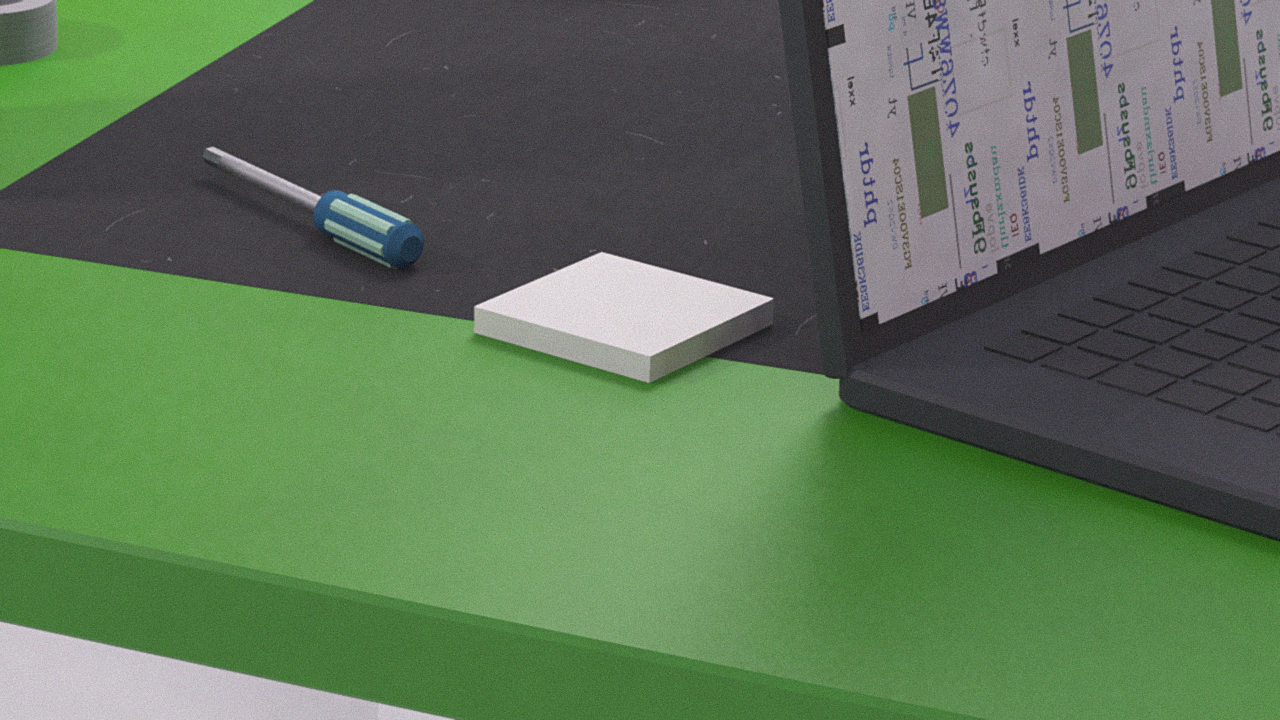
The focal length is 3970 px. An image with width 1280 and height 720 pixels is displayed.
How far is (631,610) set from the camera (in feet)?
3.215

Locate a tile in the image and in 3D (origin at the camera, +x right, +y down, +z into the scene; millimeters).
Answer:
(624, 316), at (-4, -13, 1152)

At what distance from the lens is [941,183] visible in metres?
1.137

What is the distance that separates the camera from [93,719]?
92.22 inches

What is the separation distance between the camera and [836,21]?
43.09 inches

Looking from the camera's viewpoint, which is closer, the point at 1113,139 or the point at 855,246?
the point at 855,246

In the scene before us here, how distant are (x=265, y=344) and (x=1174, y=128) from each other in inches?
11.61

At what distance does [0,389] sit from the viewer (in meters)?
1.105

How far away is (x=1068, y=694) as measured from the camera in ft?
3.093

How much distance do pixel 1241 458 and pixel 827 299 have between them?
12.6cm

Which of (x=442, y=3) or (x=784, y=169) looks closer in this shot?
(x=784, y=169)

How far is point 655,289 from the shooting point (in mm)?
1174

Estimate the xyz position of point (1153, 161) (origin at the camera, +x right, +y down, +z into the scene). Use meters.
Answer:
(0.158, -0.061, 1.223)

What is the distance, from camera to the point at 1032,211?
1.173 metres

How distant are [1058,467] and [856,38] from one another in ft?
0.438

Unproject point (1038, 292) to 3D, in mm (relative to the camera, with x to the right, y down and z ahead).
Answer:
(118, -20, 1172)

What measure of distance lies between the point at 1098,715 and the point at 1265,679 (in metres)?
0.048

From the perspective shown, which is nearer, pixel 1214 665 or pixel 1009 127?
pixel 1214 665
